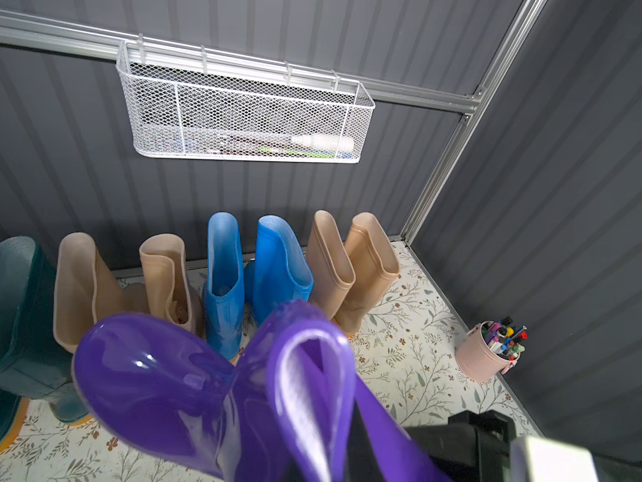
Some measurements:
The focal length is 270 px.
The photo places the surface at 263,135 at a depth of 46.1 centimetres.
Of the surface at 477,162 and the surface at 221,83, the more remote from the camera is the surface at 477,162.
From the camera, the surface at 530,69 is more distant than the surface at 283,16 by 14.9 centimetres.
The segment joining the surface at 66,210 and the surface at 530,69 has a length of 102.7 centimetres.
